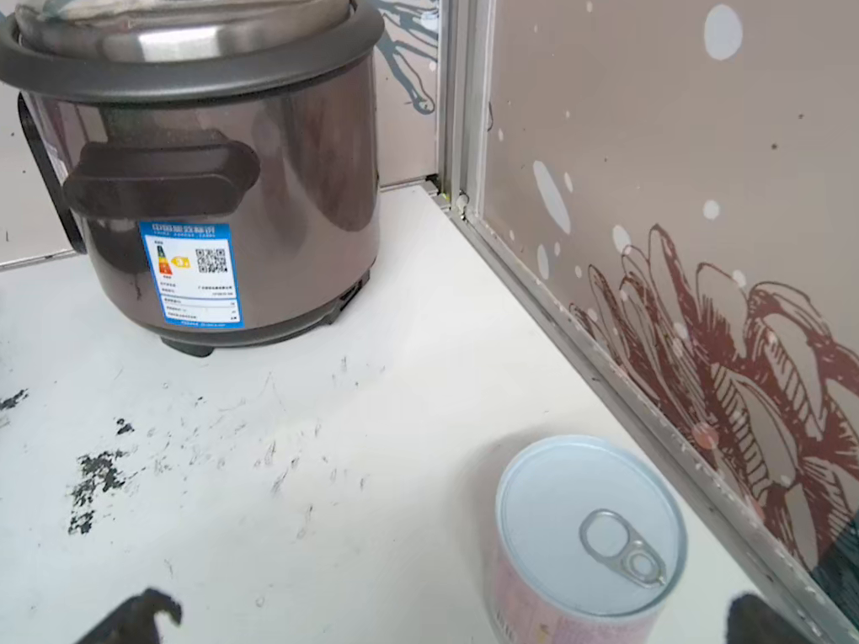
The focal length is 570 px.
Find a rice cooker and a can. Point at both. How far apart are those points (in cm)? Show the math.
Rice cooker: at (200, 177), depth ≈ 26.2 cm
Can: at (589, 553), depth ≈ 21.8 cm
Offset across the image ≈ 22.2 cm
Depth offset = 26.2 − 21.8 = 4.4 cm
Distance = √(offset across the image² + depth offset²) = √(22.2² + 4.4²) = 22.6 cm
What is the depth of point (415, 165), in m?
0.583
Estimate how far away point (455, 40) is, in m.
0.503
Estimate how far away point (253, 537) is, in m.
0.281
